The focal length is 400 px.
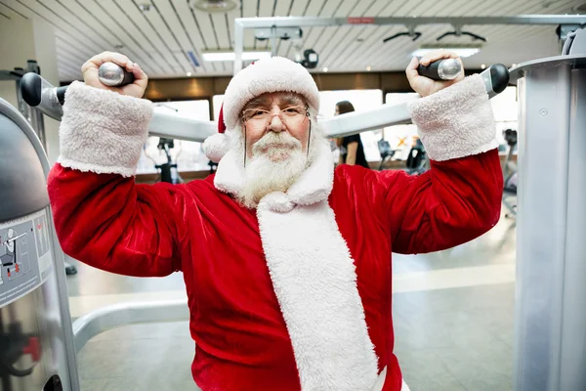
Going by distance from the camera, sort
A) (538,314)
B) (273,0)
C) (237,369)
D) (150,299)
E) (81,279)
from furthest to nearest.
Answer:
1. (273,0)
2. (81,279)
3. (150,299)
4. (538,314)
5. (237,369)

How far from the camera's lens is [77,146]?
29.3 inches

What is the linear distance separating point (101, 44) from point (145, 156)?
411 centimetres

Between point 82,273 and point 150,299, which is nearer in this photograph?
point 150,299

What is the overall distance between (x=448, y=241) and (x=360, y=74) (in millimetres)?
9749

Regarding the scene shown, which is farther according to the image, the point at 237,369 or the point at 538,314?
the point at 538,314

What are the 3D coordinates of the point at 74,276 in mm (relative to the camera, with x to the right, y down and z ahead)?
(-1821, 672, 3299)

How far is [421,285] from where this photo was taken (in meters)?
2.85

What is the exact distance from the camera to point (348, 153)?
3256 millimetres

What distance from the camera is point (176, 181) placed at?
23.4 ft

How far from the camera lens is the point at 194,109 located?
32.3 ft

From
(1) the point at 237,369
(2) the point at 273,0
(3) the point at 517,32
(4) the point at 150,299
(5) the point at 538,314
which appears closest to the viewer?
(1) the point at 237,369

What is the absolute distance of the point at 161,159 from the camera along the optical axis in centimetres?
1006

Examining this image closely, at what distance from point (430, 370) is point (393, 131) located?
8.52m

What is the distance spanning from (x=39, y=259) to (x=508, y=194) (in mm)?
4738

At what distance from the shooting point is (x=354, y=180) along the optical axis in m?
1.02

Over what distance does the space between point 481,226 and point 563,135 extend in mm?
318

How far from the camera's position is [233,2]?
16.2ft

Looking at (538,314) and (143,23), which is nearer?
(538,314)

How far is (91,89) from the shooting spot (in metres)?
0.73

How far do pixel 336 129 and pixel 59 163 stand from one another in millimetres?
822

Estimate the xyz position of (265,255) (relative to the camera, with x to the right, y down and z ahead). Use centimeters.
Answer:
(-6, 13, 87)

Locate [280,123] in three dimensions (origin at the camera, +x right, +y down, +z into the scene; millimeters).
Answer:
(-30, -179, 984)
